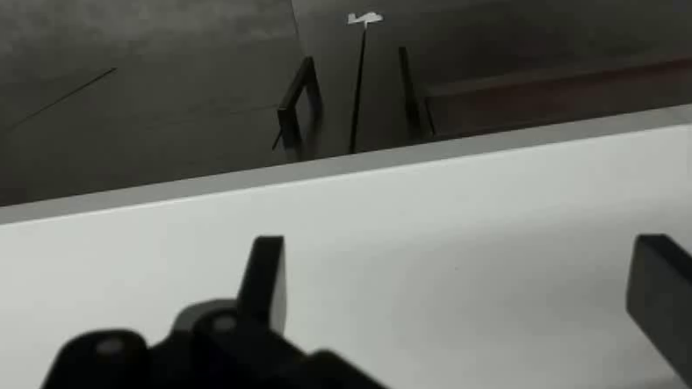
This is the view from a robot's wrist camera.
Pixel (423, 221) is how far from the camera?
44.2 centimetres
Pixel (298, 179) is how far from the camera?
43.5 centimetres
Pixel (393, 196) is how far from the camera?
43.4 centimetres
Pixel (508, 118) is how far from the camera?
49.5 centimetres
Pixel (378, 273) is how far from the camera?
45.9 centimetres
